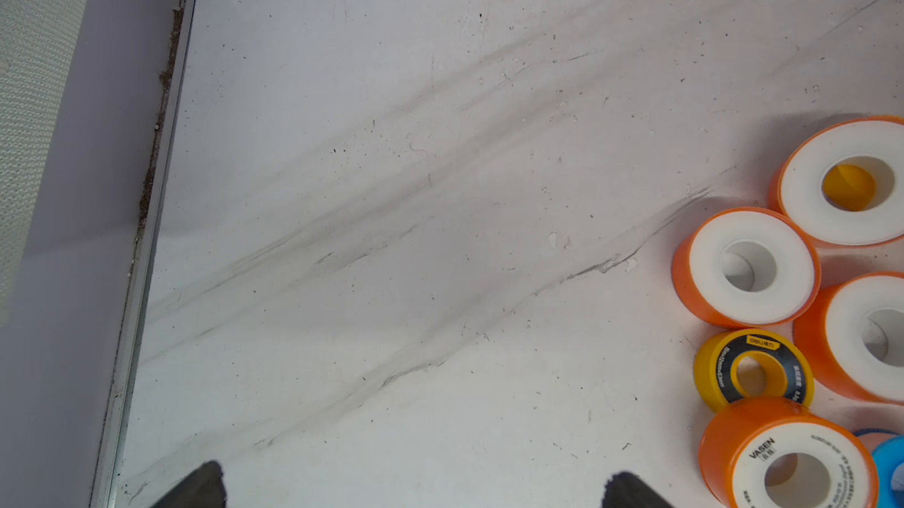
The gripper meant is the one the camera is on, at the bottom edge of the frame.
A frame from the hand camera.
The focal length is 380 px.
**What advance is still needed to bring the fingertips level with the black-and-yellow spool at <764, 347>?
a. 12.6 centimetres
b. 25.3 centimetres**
a

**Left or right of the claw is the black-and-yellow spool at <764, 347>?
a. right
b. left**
a

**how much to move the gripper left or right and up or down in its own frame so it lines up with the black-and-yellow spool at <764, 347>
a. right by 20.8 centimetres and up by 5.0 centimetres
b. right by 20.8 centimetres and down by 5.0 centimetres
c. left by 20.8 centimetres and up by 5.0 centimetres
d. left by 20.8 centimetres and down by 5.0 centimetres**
b

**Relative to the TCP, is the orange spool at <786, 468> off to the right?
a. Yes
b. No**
a

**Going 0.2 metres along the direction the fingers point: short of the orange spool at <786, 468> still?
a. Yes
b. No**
b

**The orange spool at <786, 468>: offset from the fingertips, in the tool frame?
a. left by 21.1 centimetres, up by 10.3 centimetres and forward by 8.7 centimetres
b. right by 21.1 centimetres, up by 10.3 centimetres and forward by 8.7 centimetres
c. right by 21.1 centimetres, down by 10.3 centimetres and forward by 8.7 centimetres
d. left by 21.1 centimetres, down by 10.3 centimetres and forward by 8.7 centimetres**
c

